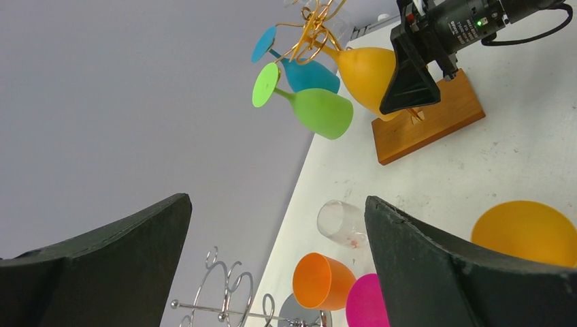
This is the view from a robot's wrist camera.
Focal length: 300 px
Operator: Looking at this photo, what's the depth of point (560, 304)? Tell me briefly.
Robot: Around 4.6cm.
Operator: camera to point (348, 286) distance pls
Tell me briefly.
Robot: Close to 45.0cm.
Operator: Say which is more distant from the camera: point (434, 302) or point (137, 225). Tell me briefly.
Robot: Point (137, 225), by depth.
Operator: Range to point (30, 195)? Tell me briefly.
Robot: 51.9cm.
